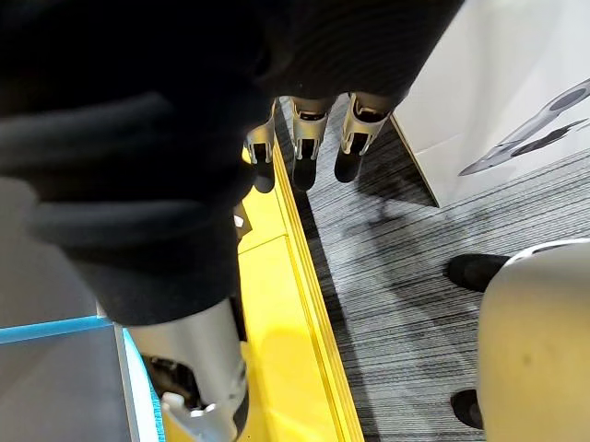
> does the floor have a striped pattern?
yes, it's covered in thin stripes.
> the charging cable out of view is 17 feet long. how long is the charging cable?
17 feet
> which is nearer, the grey carpet floor at pixel column 395, row 276 or point column 306, row 162
Point column 306, row 162
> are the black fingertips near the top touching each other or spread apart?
they're spread apart with gaps between them.
> How far off is point column 174, row 338 from whoever took this picture? Answer in cm.
~6.7cm
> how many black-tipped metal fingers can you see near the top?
three fingers
